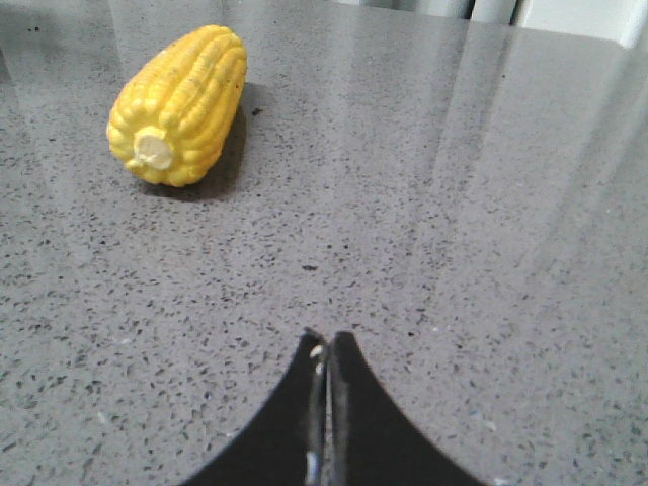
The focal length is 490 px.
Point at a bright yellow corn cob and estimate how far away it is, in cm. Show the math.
Pixel: (172, 113)
Edges: (128, 82), (231, 121)
Apparent size = sqrt((231 - 128)^2 + (121 - 82)^2) = 110 px
Actual size: about 5.1 cm
Depth = focal length * actual size / apparent size = 490 * 5.1 / 110 = 22.7 cm
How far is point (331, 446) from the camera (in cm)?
10.0
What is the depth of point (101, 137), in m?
0.277
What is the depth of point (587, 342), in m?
0.193
